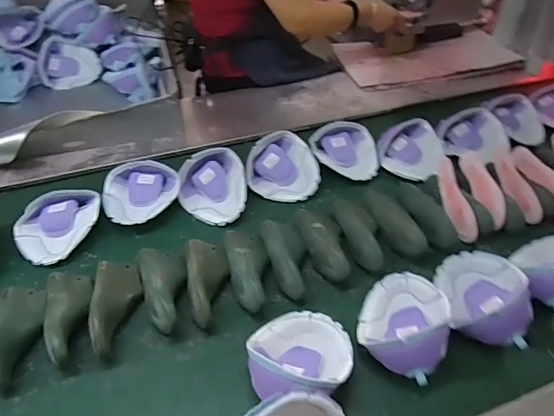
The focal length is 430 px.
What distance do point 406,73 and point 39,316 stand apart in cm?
120.3

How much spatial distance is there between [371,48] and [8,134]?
111.6 cm

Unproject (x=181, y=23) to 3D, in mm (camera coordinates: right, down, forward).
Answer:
(-284, -549, 1289)

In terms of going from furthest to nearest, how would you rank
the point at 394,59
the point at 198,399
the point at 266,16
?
the point at 394,59 → the point at 266,16 → the point at 198,399

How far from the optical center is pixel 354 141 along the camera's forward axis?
1.095m

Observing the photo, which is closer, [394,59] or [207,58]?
[207,58]

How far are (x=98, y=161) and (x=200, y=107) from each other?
0.440 metres

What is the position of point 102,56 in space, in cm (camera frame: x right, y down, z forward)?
(-52.5, -45.6, 130.1)

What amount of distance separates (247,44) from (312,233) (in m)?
0.634

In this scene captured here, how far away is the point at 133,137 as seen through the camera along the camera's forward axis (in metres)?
1.087

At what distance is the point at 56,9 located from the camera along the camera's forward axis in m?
1.339

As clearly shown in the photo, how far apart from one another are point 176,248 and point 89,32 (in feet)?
2.620

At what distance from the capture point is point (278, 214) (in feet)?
3.080

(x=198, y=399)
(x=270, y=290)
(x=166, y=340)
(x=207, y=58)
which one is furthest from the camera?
(x=207, y=58)

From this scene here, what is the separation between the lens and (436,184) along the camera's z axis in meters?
0.972

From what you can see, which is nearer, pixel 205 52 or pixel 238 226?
pixel 238 226

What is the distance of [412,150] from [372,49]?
560 millimetres

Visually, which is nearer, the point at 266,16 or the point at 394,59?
the point at 266,16

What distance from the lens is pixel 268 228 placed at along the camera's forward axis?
86.1 cm

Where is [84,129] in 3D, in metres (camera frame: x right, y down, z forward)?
(-0.456, -0.186, 1.027)

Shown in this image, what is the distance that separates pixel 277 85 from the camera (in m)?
1.312

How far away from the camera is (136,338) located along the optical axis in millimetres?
727

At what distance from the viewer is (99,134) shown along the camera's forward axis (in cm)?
105.1
